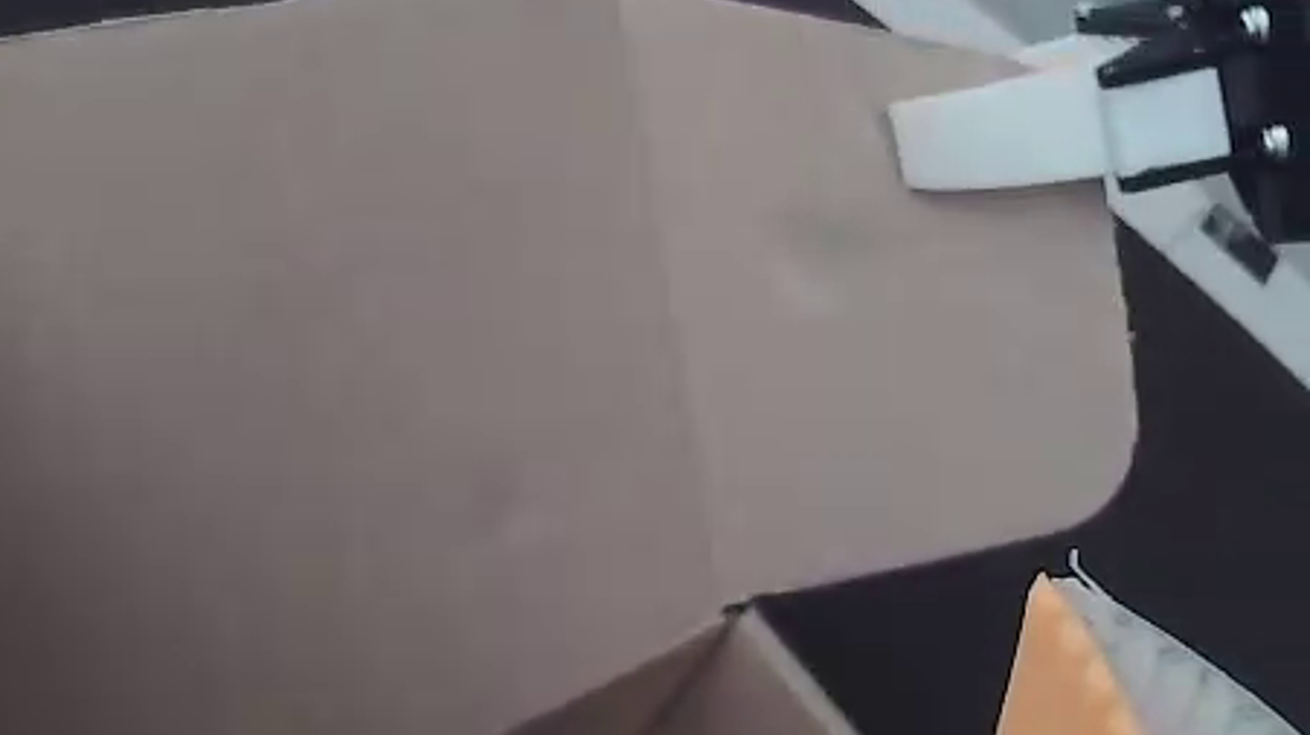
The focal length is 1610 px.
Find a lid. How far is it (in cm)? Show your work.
Position in the image: (326, 440)
Opposite edges: (215, 10), (512, 730)
Size in pixels = sqrt((512 - 215)^2 + (730 - 10)^2) = 779 px
True size ≈ 12.9 cm
Depth = focal length * true size / size in pixels = 1610 * 12.9 / 779 = 26.7 cm
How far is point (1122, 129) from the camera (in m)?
0.253
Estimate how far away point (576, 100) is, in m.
0.284
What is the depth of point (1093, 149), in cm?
25.7
